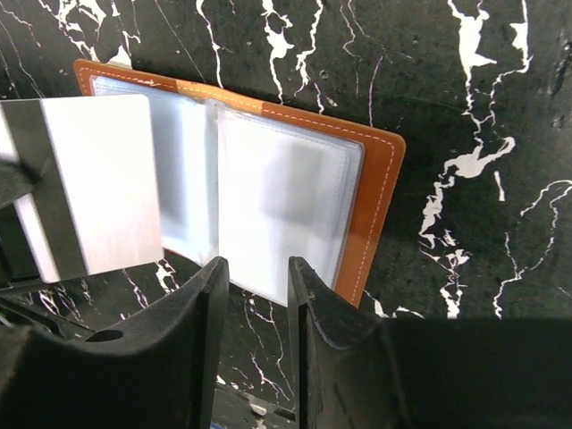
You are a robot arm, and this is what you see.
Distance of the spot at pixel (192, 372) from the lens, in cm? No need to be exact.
9 cm

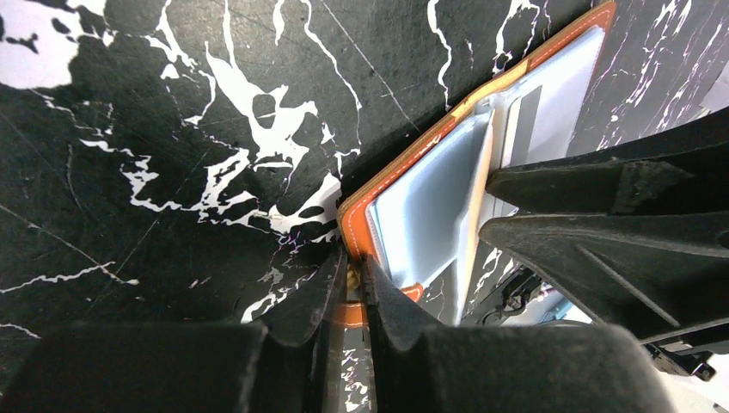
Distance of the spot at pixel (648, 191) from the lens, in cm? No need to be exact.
16 cm

